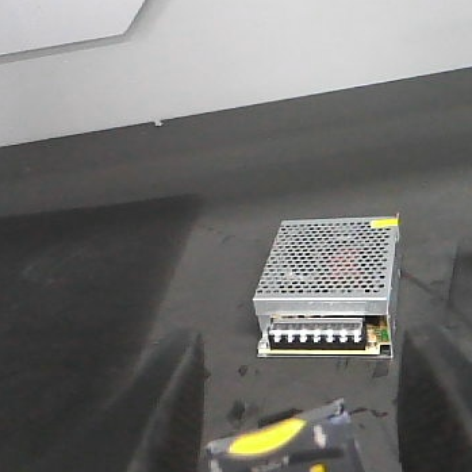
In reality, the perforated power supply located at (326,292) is 99 millimeters wide.
